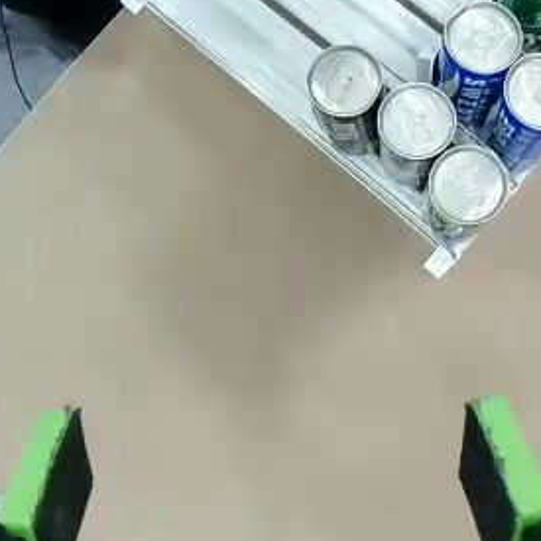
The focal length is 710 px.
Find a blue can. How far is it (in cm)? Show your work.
Position in the image: (480, 48)
Edges: (443, 45), (505, 76)
Size in pixels = sqrt((505 - 443)**2 + (76 - 45)**2) = 69 px
True size ~ 4.5 cm
Depth = focal length * true size / size in pixels = 710 * 4.5 / 69 = 46.3 cm
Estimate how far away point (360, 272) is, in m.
0.57
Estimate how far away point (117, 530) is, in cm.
55.9
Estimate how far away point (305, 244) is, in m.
0.58
